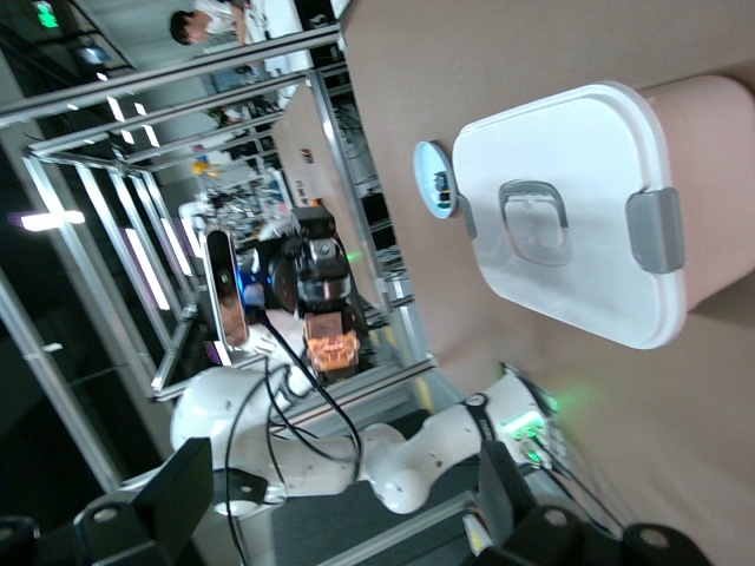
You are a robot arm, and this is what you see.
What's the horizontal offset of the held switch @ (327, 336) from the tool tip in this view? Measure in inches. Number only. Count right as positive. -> -1.1
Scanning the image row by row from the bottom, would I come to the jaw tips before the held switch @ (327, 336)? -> yes
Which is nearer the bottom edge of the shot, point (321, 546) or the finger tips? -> point (321, 546)
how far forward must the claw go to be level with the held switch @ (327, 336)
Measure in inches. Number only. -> 7.5
